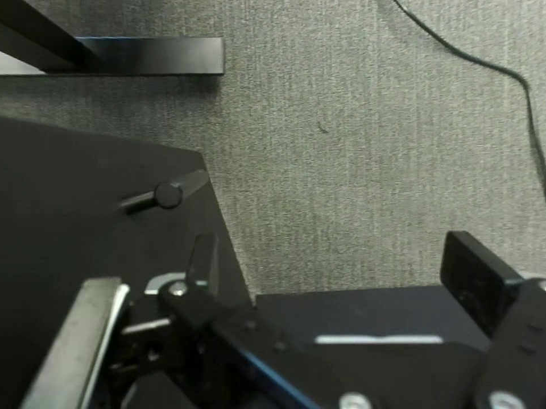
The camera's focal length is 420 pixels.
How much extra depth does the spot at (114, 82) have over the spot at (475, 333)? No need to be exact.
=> 24cm
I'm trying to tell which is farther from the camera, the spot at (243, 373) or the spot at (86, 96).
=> The spot at (86, 96)
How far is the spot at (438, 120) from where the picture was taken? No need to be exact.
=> 87cm
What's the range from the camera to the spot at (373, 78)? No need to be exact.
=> 85cm
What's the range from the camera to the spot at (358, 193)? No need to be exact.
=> 88cm
